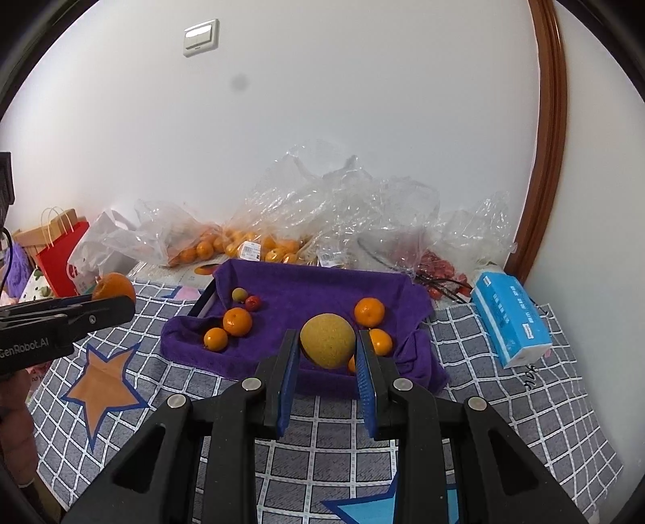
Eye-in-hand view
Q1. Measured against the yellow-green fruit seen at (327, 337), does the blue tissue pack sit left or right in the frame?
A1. right

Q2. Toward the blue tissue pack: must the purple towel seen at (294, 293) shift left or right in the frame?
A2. right

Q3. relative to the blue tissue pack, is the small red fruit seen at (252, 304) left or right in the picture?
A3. left

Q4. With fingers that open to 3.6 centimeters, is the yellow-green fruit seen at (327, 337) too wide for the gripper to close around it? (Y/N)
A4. N

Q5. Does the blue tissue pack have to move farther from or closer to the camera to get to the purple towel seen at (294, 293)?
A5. farther

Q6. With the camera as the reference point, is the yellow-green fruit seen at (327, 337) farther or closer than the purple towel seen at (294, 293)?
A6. closer

